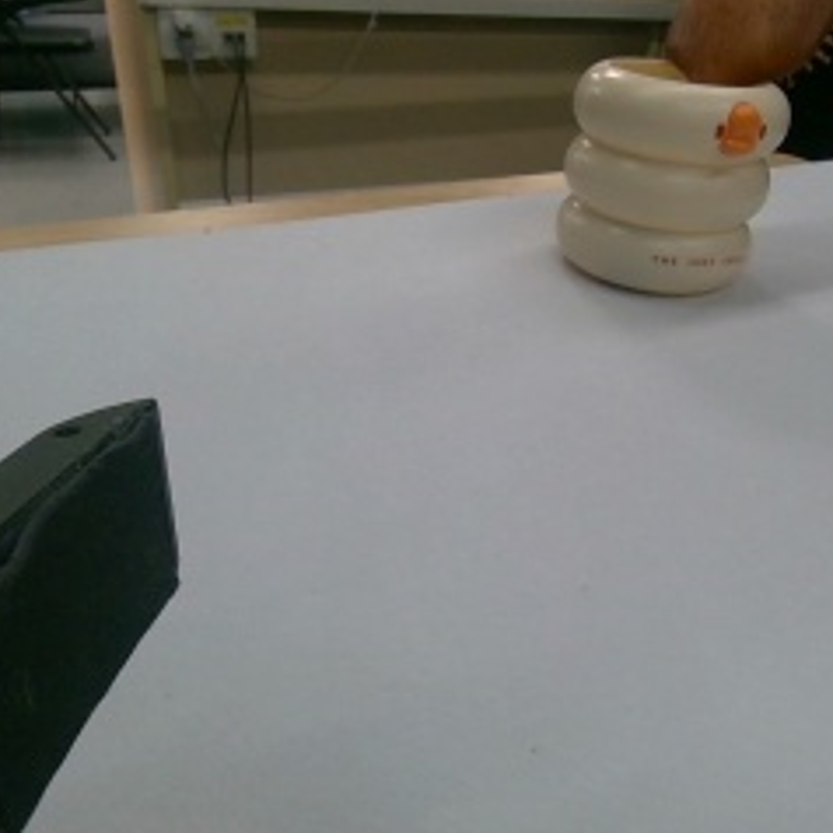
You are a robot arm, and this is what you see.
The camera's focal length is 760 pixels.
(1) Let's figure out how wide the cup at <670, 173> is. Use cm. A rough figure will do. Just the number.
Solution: 10
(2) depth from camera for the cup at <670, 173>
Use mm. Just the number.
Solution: 353
